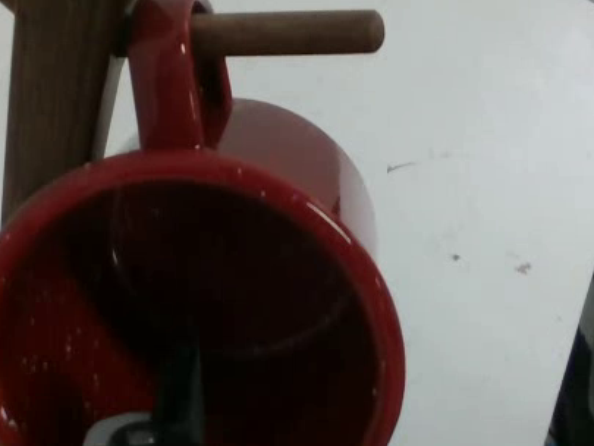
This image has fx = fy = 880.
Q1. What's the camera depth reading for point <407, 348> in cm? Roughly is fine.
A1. 52 cm

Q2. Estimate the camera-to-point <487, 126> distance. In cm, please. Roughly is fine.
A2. 64 cm

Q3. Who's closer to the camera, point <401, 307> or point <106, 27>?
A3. point <106, 27>

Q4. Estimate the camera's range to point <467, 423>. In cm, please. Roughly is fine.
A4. 51 cm

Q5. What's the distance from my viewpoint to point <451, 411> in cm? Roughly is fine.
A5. 51 cm

